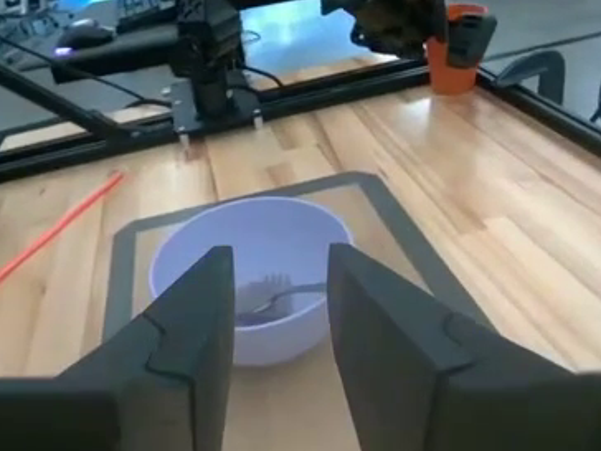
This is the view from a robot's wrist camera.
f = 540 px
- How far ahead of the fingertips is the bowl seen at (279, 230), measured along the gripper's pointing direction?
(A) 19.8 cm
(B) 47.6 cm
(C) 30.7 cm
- C
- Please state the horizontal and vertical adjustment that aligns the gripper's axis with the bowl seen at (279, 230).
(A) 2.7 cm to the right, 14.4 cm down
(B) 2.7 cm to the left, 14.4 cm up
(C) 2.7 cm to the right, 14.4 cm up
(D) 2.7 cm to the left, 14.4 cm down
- A
